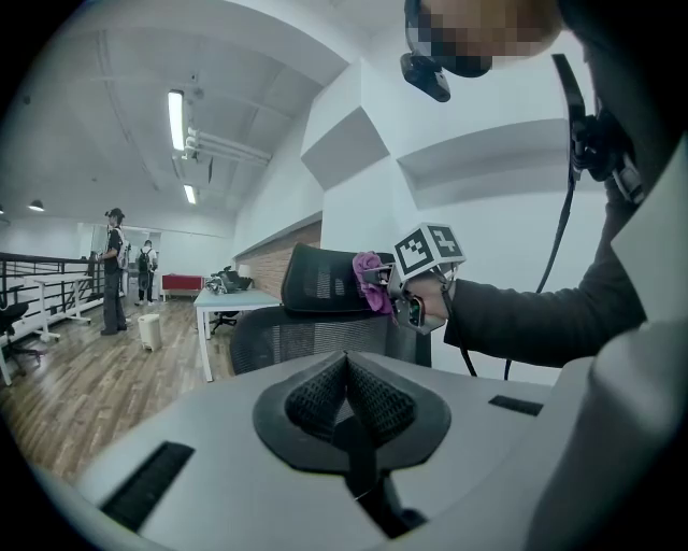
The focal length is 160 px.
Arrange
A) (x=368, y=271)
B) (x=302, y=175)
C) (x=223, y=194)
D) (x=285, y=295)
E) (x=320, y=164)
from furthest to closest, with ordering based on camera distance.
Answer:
(x=223, y=194) → (x=302, y=175) → (x=320, y=164) → (x=368, y=271) → (x=285, y=295)

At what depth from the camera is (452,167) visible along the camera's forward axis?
487 millimetres

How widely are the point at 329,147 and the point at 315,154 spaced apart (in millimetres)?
90

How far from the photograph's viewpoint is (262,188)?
2.07 metres

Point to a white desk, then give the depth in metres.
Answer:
(232, 306), 1.289 metres

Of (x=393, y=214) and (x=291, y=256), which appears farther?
(x=393, y=214)

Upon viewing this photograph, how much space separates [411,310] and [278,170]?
6.759 feet

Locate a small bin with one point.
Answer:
(149, 331)

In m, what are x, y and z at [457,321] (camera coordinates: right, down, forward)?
(0.161, 0.068, 0.201)

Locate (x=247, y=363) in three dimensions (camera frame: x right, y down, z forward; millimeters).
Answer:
(-168, 155, 236)

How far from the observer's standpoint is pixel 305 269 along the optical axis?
313 mm

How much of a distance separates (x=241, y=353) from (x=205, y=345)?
4.821 feet

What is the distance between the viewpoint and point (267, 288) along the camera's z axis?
6.680 ft

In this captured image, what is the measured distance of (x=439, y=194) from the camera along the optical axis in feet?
1.80

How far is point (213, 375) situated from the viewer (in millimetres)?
1228

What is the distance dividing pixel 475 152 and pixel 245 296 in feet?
7.18

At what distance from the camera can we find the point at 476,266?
17.87 inches

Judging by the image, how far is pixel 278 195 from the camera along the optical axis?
151.0 centimetres

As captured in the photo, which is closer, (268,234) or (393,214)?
(393,214)
